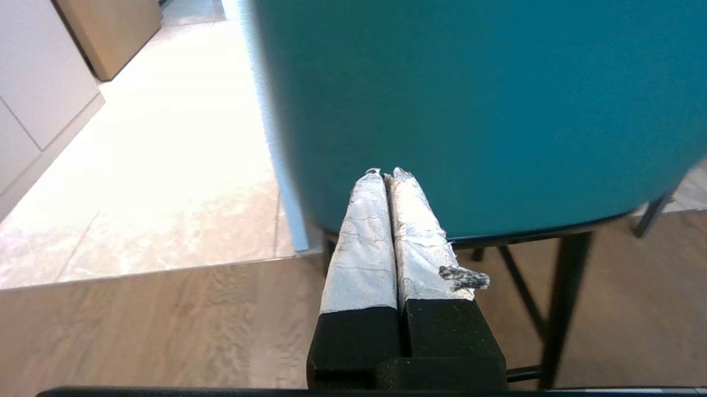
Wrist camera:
Compute the depth difference, the spot at (x=205, y=141) minus the spot at (x=23, y=299). (in centimeters) Format: JSON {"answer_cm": 54.5}
Compute the depth difference, the spot at (x=297, y=255) minus the spot at (x=548, y=231). (in centimeters) Format: JSON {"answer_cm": 73.1}
Compute the depth difference, the spot at (x=153, y=109) minus the spot at (x=191, y=266). (in centimeters) Format: JSON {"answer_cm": 75.3}
Looking at this photo, what's the depth of the spot at (x=190, y=82) (centimeters)? Format: JSON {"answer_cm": 200.8}
how far is the spot at (x=191, y=266) from the spot at (x=190, y=82) in real life
(in centimeters) Format: JSON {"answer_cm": 134.7}
